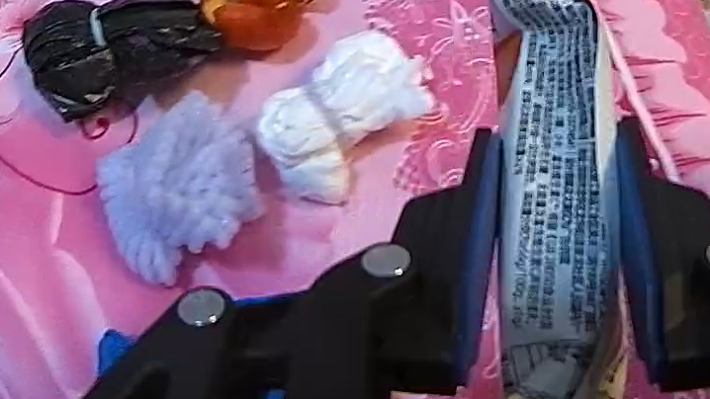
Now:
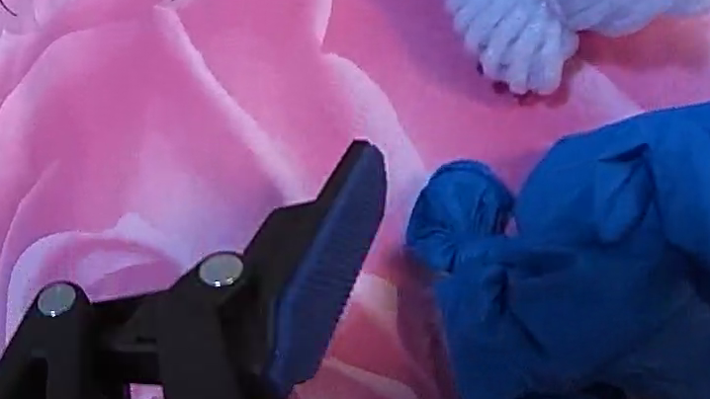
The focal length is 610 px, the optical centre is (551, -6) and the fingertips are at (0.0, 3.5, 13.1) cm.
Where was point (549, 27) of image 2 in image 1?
[154, 245]
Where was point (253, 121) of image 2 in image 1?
[19, 296]
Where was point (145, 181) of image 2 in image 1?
out of view
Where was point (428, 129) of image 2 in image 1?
[112, 303]
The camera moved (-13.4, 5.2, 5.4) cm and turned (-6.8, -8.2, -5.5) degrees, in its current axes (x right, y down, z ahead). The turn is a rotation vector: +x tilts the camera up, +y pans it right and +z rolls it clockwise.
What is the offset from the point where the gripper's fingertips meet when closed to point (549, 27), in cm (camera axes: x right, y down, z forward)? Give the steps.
In image 1: (154, 245)
Lens distortion: too large to triangulate
Depth ≈ 16.4 cm
Right of the camera = (x - centre x) * depth / focal length = (549 - 551) * 16.4 / 610 = -0.1 cm
Down from the camera = (y - centre y) * depth / focal length = (27 - (-6)) * 16.4 / 610 = 0.9 cm
From the fingertips = (right, down, depth) - fingertips = (-0.1, 0.9, 16.4) - (0.0, 3.5, 13.1) = (-0.1, -2.6, 3.3) cm
Between the fingers? no
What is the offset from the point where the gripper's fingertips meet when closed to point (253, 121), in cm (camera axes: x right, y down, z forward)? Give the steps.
In image 1: (19, 296)
Lens distortion: too large to triangulate
Depth ≈ 15.6 cm
Right of the camera ≈ -8.5 cm
Down from the camera ≈ 3.6 cm
From the fingertips = (right, down, depth) - fingertips = (-8.5, 3.6, 15.6) - (0.0, 3.5, 13.1) = (-8.5, 0.1, 2.5) cm
Between the fingers? no
